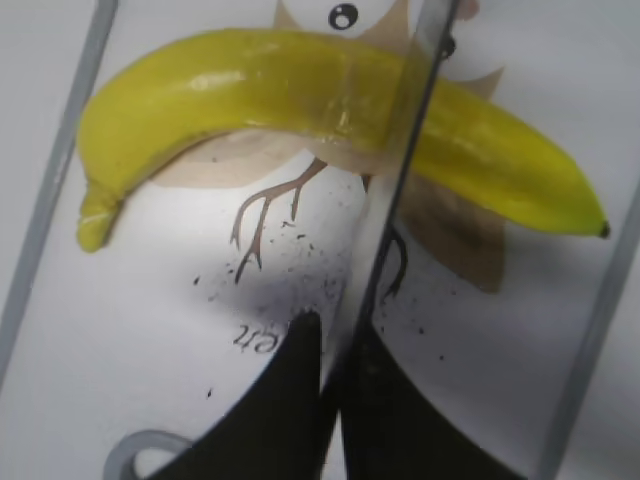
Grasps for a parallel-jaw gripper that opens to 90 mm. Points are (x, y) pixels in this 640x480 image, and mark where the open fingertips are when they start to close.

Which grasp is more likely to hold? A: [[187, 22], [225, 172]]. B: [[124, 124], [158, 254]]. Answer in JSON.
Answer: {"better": "A", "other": "finger_hits_object"}

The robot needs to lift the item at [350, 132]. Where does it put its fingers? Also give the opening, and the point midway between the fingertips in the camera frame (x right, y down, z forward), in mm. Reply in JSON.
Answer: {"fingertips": [[186, 23], [237, 169]], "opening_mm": 55, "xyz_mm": [-40, -47, 180]}

